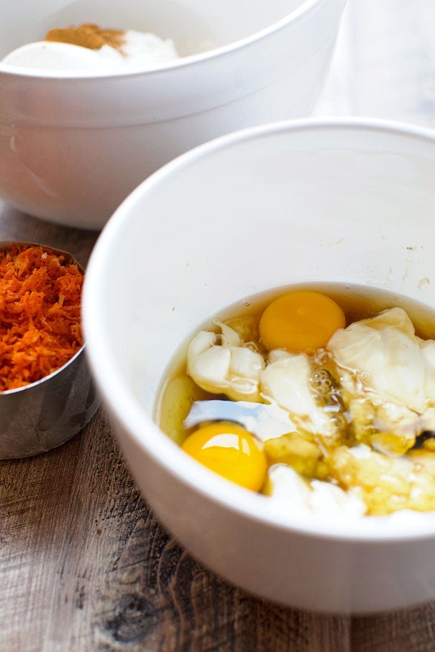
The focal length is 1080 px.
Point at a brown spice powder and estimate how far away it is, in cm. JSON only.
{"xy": [88, 36], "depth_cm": 64.1}
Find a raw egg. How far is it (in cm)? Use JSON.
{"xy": [301, 321], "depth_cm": 54.6}
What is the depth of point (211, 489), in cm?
38.2
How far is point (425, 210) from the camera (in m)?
0.515
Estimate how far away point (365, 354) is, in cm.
52.7
